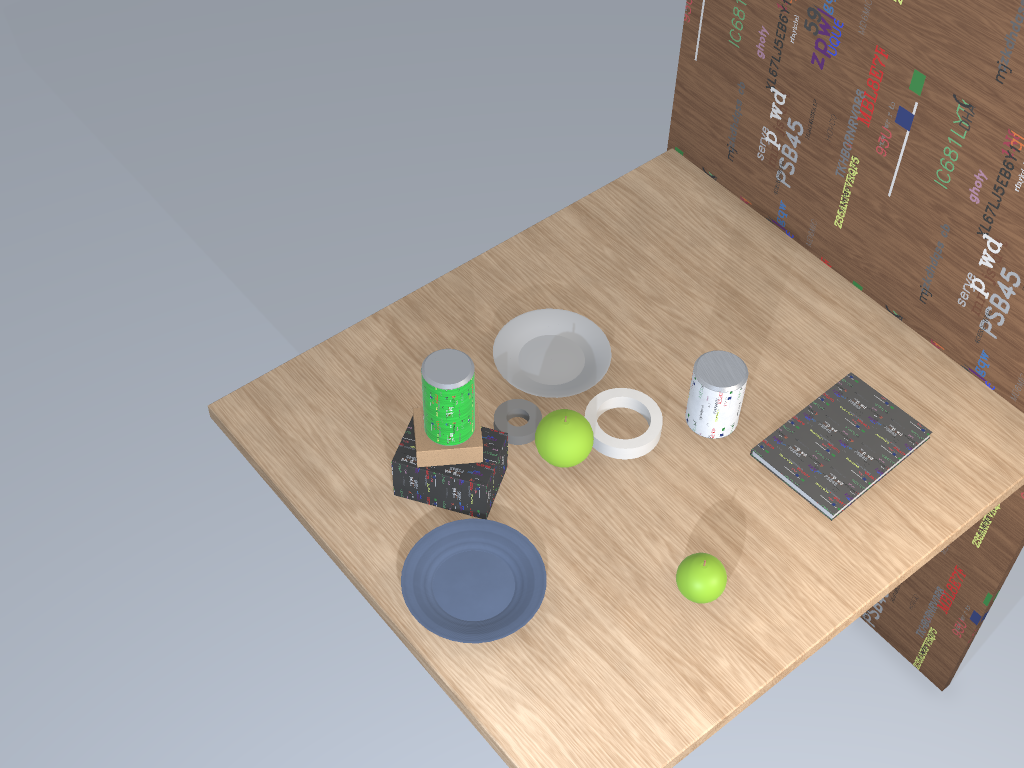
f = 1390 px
Please report the distance between the lens and the book near (840, 445). I need it in m. Round it. Answer in a sentence. The book near (840, 445) appears at a camera distance of 1.9 metres.
How far back from the lens is the box near (453, 480)? I need it in m. Round it. Answer in a sentence. As far as I can tell, the box near (453, 480) is 1.8 metres from the camera.
How much distance separates the camera from the can near (716, 394)? I need it in m. Round it. Answer in a sentence. Along the camera's viewing axis, the can near (716, 394) is 1.9 metres out.
What distance is the plate near (473, 581) from the camera at? I need it in m. Round it. Answer in a sentence. The estimated depth of the plate near (473, 581) from the camera is 1.8 metres.
What's the difference between how far point (232, 149) is and how far point (695, 429) is from the camera? I need it in m. Round it. Answer in a sentence. Point (232, 149) is farther from the camera than point (695, 429) by 1.5 metres.
Measure how far the box near (453, 480) and the book near (840, 445) are from each other. I need it in m. Round it. Answer in a sentence. The Euclidean distance from the box near (453, 480) to the book near (840, 445) measures 0.5 metres.
If I'm looking through this camera, how far away is point (838, 615)? I need it in m. Round it. Answer in a sentence. From the lens, point (838, 615) is about 1.8 metres away.
